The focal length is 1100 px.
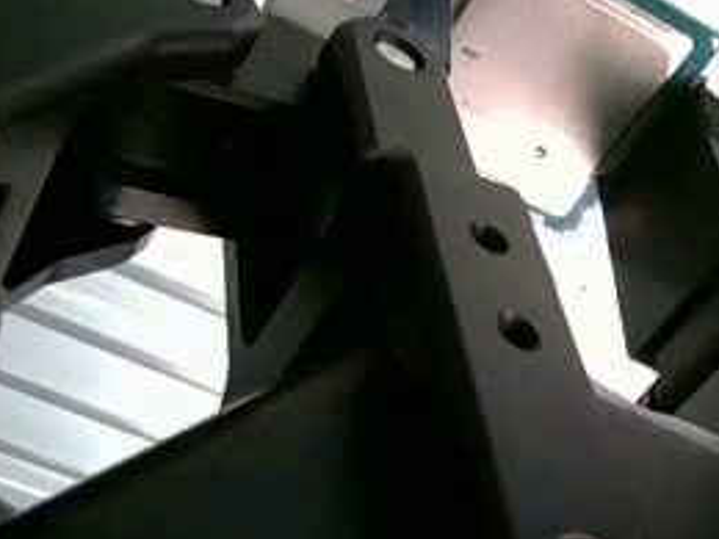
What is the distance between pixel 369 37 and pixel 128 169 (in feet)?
0.092

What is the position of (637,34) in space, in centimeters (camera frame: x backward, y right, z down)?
(-14.6, 3.8, -3.2)

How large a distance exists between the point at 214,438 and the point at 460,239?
2.7cm

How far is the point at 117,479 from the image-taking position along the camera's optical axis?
6.9cm

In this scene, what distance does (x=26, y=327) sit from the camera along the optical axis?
0.454 metres

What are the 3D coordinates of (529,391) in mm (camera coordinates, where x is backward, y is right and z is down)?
(-78, 12, 9)

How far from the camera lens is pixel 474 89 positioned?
15.2cm

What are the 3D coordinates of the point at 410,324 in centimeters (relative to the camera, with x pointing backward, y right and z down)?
(-8.5, 0.4, 0.4)

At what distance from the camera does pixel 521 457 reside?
0.072 m

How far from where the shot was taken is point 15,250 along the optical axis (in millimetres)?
104

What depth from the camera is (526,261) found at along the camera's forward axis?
0.304ft

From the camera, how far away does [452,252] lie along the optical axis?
0.287ft

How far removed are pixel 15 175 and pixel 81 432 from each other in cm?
41.2

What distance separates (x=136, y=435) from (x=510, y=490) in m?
0.432

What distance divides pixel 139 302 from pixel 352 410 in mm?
371

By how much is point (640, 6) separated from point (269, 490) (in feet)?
0.321

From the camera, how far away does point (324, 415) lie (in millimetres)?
80

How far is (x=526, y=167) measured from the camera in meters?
0.160
